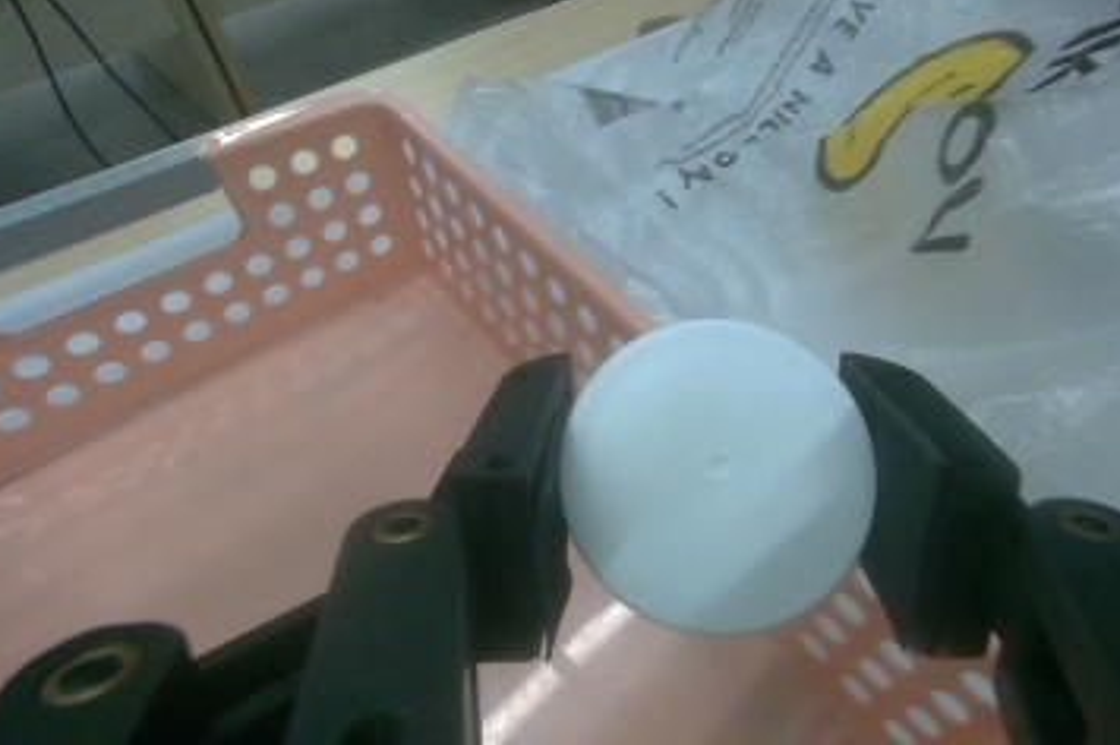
<question>Which way, right or left, should the robot turn its wrist to bring the basket at <244, 402> to the middle of the picture?</question>
<answer>left</answer>
<question>Is the basket at <244, 402>'s pixel x-coordinate less than half the image width?</question>
<answer>yes</answer>
